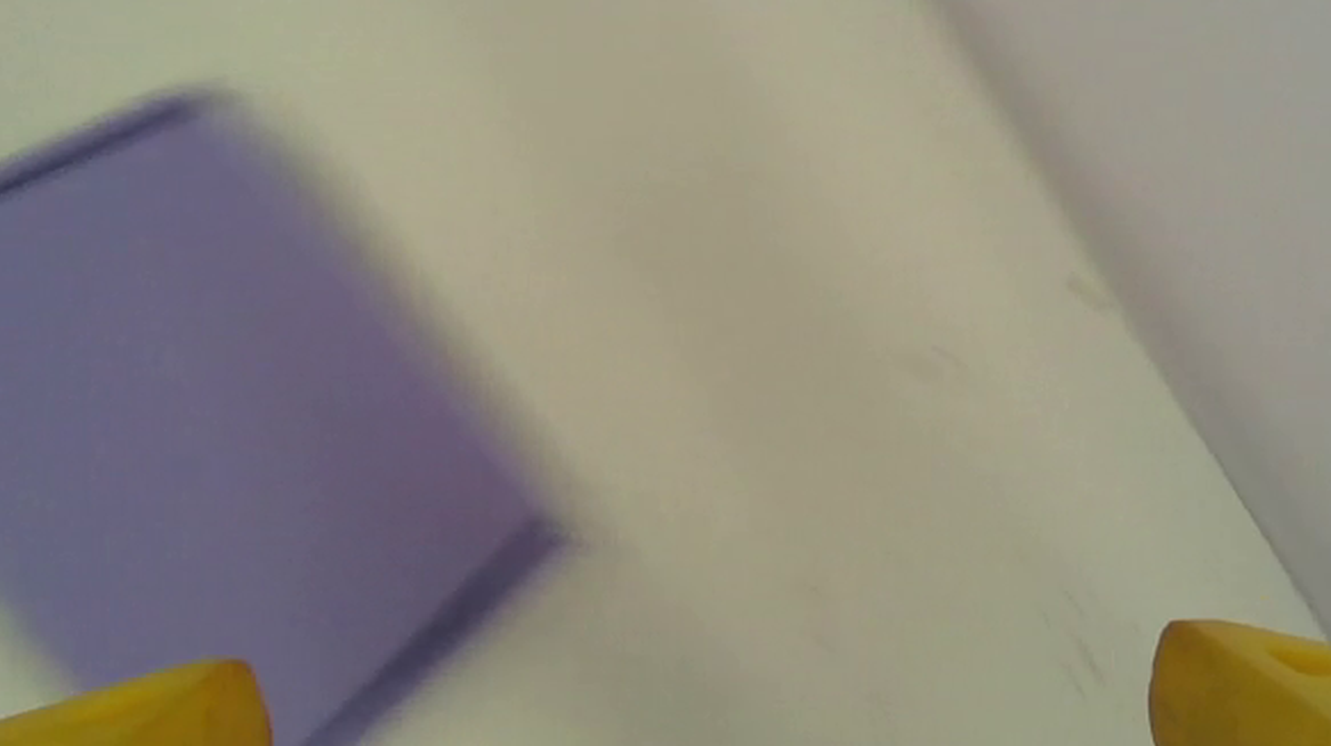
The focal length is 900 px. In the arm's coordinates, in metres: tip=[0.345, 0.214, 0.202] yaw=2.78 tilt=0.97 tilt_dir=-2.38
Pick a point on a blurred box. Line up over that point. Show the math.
Blurred box: pixel (197, 411)
Spot straight below the gripper: (324, 697)
Offset right in the image ~ -0.043 m
Offset up in the image ~ 0.072 m
Image right, in the arm's axes = (cos(yaw), sin(yaw)) = (cos(2.78), sin(2.78)) = (-0.935, 0.354)
Image up, in the arm's axes = (-sin(yaw), cos(yaw)) = (-0.354, -0.935)
Move = offset right * image right + offset up * image up = -0.043 * (-0.935, 0.354) + 0.072 * (-0.354, -0.935) = (0.015, -0.083) m
Target = tip + move = (0.345, 0.214) + (0.015, -0.083) = (0.360, 0.131) m
Distance to move = sqrt(0.015**2 + (-0.083)**2) = 0.084 m
Lined up before the move (within 0.02 m)? 0.084 >= 0.02, so no
